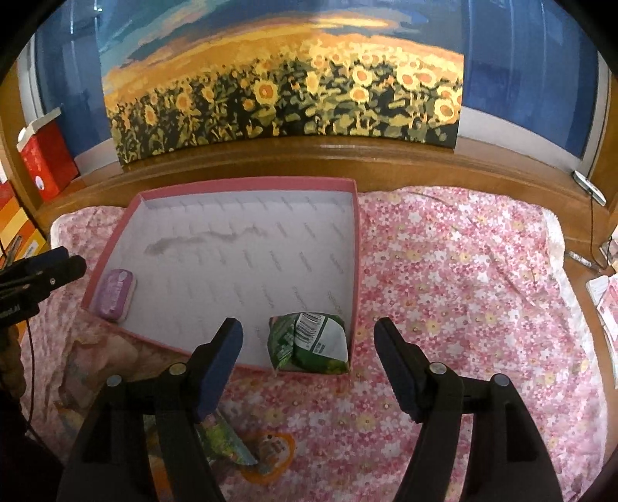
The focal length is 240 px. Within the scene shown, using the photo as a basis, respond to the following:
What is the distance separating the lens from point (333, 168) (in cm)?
23.4

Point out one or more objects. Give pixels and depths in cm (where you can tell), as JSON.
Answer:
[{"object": "green snack packet", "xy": [309, 341], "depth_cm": 13.3}, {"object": "purple tin", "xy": [115, 290], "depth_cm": 18.6}, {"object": "pink-rimmed white tray", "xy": [353, 247]}]

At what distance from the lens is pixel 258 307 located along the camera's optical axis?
186 mm

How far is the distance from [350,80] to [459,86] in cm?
12.4

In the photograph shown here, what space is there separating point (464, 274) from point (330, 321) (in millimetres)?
146

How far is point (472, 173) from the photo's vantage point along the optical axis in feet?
0.694

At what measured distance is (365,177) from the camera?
9.29 inches

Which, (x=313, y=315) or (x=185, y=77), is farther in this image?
(x=185, y=77)

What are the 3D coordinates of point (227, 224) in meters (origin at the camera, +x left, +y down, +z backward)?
(0.087, -0.036, -0.239)

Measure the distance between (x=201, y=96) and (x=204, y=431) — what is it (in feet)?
1.068

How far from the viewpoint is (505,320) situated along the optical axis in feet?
0.504

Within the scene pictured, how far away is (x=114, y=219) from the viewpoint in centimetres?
26.9

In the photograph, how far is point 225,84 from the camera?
205 mm

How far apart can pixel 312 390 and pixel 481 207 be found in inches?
9.74

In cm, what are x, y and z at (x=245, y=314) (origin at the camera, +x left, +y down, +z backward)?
(5.2, 4.5, -18.3)

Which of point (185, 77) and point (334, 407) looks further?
point (185, 77)

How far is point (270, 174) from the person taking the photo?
0.794 feet

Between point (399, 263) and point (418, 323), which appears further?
point (399, 263)
